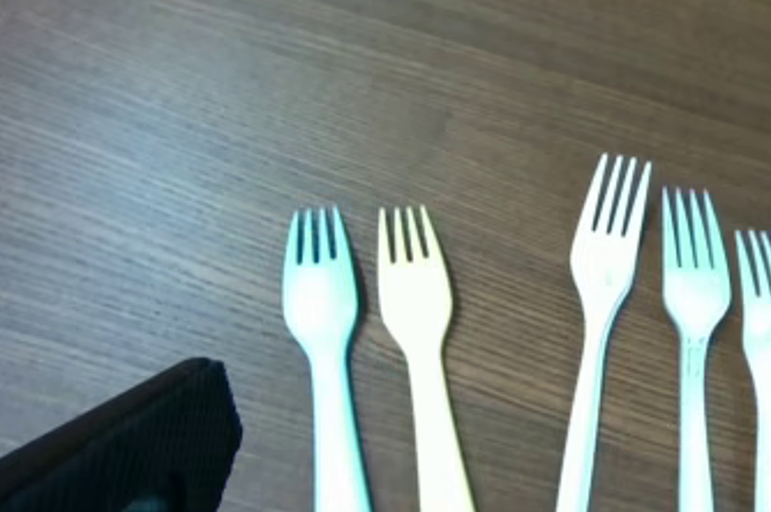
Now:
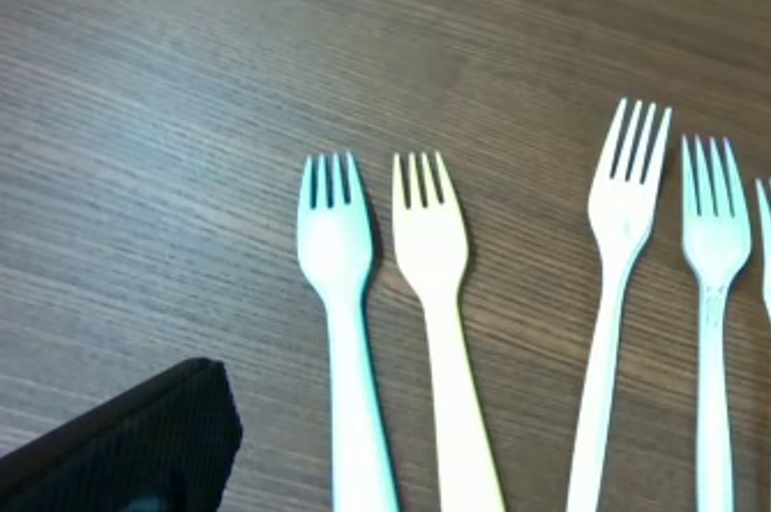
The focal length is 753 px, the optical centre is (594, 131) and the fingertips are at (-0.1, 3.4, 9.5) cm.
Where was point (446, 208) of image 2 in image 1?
[431, 262]
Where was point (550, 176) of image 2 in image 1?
[533, 229]
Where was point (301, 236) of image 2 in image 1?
[286, 291]
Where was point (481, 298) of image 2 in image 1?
[464, 351]
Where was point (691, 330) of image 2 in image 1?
[672, 382]
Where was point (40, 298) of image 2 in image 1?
[24, 356]
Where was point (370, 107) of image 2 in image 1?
[357, 162]
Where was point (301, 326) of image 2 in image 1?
[285, 382]
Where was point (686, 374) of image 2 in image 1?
[668, 426]
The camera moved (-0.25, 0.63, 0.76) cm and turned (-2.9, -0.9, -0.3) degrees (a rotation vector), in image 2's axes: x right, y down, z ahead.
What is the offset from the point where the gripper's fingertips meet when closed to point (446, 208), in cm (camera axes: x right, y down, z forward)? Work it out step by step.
Match in image 1: (431, 262)
Lens distortion: small
Corrected for the turn = (431, 262) rotated by (2.9, 0.9, 0.3) degrees = (444, 222)
Parallax in y = 222 - 208 = 14 px
Pixels from centre = 222 - 131 = 91 px
Depth = (focal length * move down - pixels from centre * move ahead) / parallax = (753 * 0.63 - 91 * 0.76) / 14 = (474.39 - 69.16) / 14 = 405.23 / 14 = 28.9 cm
Right of the camera = (x - centre x) * depth / focal length = (446 - 594) * 28.9 / 753 = -5.7 cm
Down from the camera = (y - centre y) * depth / focal length = (208 - 131) * 28.9 / 753 = 3.0 cm
Offset = (right, down, depth) - fingertips = (-5.7, 3.0, 28.9) - (-0.1, 3.4, 9.5) = (-5.6, -0.4, 19.4) cm
Is that point where the fingertips would close? no
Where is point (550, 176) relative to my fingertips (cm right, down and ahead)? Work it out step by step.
Match in image 1: (533, 229)
Lens distortion: small
Corrected for the turn = (533, 229) rotated by (2.9, 0.9, 0.3) degrees = (545, 190)
Parallax in y = 190 - 176 = 14 px
Pixels from centre = 190 - 131 = 59 px
Depth = (focal length * move down - pixels from centre * move ahead) / parallax = (753 * 0.63 - 59 * 0.76) / 14 = (474.39 - 44.84) / 14 = 429.55 / 14 = 30.7 cm
Right of the camera = (x - centre x) * depth / focal length = (550 - 594) * 30.7 / 753 = -1.8 cm
Down from the camera = (y - centre y) * depth / focal length = (176 - 131) * 30.7 / 753 = 1.8 cm
Offset = (right, down, depth) - fingertips = (-1.8, 1.8, 30.7) - (-0.1, 3.4, 9.5) = (-1.7, -1.6, 21.2) cm
Is that point where the fingertips would close? no
